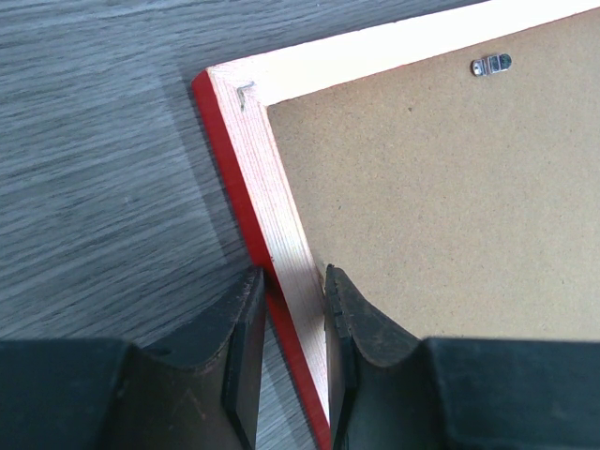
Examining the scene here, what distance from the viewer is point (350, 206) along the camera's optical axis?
15.8cm

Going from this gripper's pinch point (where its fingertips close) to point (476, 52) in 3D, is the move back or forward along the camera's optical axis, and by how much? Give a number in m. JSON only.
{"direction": "forward", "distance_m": 0.034}

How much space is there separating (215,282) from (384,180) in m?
0.078

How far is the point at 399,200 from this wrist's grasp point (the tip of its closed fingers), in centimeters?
5.7

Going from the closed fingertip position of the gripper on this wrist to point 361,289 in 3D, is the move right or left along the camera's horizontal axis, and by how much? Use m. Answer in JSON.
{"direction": "right", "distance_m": 0.028}

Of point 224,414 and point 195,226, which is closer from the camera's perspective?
point 224,414

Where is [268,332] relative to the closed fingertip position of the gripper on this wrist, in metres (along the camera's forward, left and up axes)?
(0.005, 0.009, -0.022)

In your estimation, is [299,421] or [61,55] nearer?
[61,55]

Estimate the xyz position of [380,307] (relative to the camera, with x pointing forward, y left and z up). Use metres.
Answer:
(0.170, -0.034, -0.035)

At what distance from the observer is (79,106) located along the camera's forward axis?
120mm

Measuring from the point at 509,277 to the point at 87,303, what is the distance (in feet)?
0.635

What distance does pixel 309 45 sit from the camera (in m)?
0.138

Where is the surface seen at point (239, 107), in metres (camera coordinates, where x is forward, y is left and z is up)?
(0.130, 0.019, 0.038)

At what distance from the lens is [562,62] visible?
0.214 meters

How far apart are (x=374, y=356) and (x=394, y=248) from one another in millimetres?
108

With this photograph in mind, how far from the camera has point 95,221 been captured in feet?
0.407

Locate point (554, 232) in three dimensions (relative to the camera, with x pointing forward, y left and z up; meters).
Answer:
(0.224, -0.141, -0.004)

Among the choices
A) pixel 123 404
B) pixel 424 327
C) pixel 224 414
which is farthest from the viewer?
pixel 424 327

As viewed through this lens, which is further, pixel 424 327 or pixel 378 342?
pixel 424 327

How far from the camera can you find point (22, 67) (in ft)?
0.368

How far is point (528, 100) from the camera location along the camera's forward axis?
0.667ft

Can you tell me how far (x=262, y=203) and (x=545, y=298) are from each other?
18.1cm

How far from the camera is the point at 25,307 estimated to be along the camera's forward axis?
0.384 feet

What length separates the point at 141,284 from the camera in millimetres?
132

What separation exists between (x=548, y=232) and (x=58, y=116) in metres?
0.235

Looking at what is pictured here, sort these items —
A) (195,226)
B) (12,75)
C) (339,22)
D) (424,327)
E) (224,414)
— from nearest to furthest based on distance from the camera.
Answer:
(224,414), (12,75), (195,226), (339,22), (424,327)

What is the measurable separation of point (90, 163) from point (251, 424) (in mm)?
89
